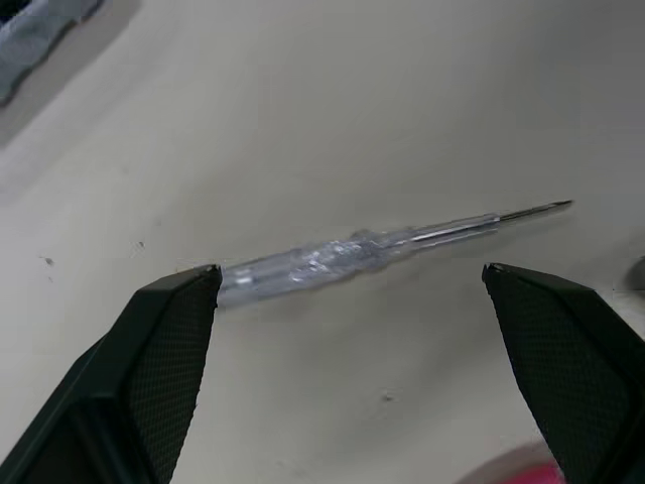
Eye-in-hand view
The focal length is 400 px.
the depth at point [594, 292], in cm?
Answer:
about 7.3 centimeters
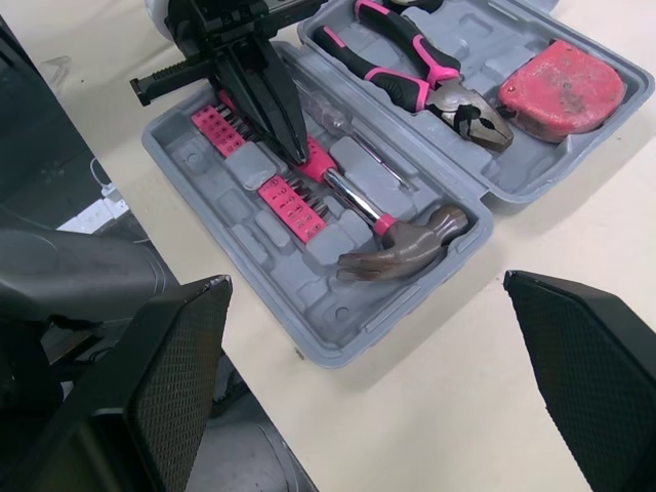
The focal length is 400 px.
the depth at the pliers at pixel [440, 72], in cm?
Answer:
about 24.8 centimeters
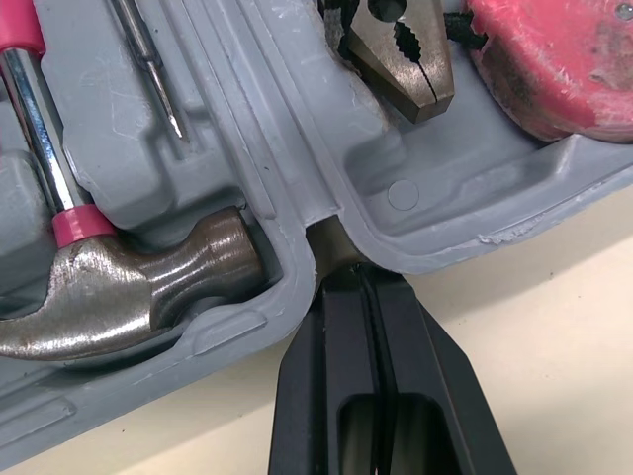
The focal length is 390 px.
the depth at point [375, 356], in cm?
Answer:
about 6.5 centimeters
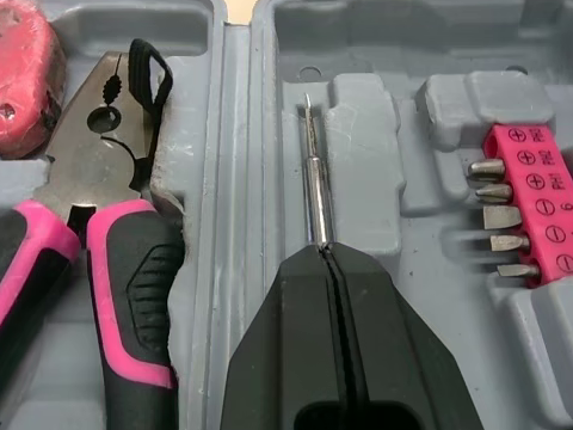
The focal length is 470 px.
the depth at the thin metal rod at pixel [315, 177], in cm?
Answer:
about 12.3 centimeters
